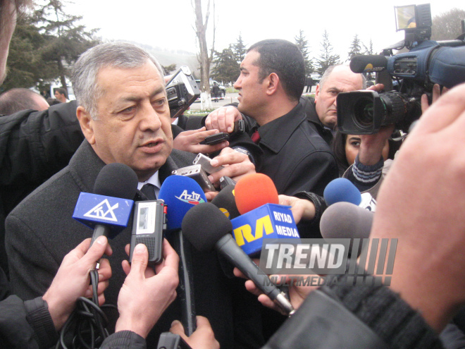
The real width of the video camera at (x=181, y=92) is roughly 9 centimetres.
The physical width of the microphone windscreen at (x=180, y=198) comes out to 8 centimetres.
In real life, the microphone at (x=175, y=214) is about 26 centimetres long.
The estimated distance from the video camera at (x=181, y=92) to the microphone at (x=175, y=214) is 49 centimetres.
